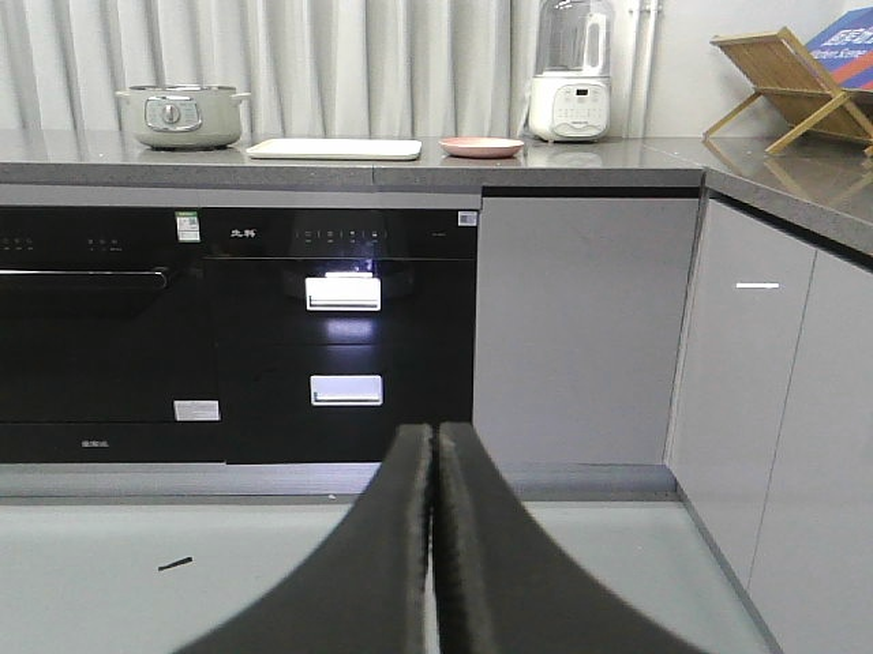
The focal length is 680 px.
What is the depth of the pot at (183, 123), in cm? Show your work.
Actual span ~ 13.5 cm
Edges: (183, 85), (184, 147)
Apparent span = sqrt((184 - 183)**2 + (147 - 85)**2) = 62 px
Distance = focal length * actual span / apparent span = 680 * 13.5 / 62 = 148.1 cm
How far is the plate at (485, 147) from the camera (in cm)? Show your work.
Actual span ~ 17.6 cm
Edges: (444, 147), (521, 147)
Apparent span = 521 - 444 = 77 px
Distance = focal length * actual span / apparent span = 680 * 17.6 / 77 = 155.4 cm
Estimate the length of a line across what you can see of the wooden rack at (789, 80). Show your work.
Actual span ~ 23.7 cm
Edges: (788, 145), (791, 33)
Apparent span = sqrt((791 - 788)**2 + (145 - 33)**2) = 112 px
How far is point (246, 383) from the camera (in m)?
1.564
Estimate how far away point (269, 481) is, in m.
1.665
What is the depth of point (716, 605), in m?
1.345
